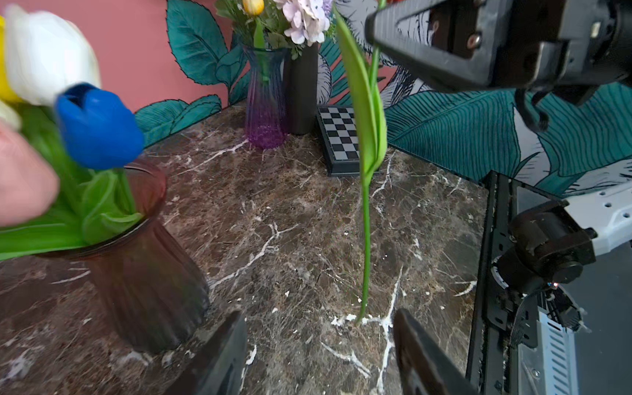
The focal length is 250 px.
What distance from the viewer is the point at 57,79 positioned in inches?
4.86

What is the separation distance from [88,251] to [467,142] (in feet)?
2.431

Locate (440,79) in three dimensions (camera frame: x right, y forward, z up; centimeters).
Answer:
(8.1, 15.6, 7.2)

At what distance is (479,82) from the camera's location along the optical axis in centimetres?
14.2

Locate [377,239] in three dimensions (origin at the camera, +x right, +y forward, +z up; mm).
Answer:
(115, 470, -72)

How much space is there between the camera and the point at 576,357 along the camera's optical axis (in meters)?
0.370

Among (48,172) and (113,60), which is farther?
(113,60)

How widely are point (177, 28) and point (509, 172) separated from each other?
0.869 m

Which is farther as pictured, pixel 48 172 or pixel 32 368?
pixel 32 368

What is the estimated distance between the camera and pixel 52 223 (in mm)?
161

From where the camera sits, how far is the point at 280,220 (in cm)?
47.5

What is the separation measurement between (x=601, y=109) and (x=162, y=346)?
83.5 centimetres

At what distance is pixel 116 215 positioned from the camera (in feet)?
0.535

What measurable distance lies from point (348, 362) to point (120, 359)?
0.928 feet

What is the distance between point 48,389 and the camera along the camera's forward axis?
0.953 ft

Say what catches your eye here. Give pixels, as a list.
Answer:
- purple glass vase (262, 121)

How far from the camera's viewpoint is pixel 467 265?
1.486 ft

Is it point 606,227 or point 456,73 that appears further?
point 606,227
